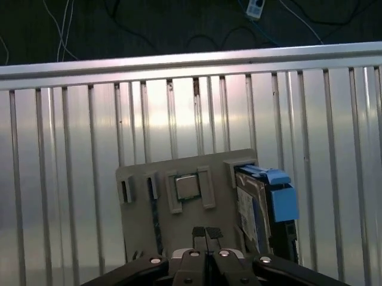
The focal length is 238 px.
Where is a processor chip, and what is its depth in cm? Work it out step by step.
Position in the image: (186, 186)
Edge pixels: (185, 175), (189, 198)
Apparent size = √((189 - 185)² + (198 - 175)²) = 23 px
True size ≈ 3.3 cm
Distance from the camera = focal length × true size / apparent size = 238 × 3.3 / 23 = 34.1 cm
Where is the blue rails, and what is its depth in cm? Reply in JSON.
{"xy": [280, 196], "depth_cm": 19.5}
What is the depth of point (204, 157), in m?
0.348
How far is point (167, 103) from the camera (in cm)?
36.0
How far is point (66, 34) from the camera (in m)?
1.211
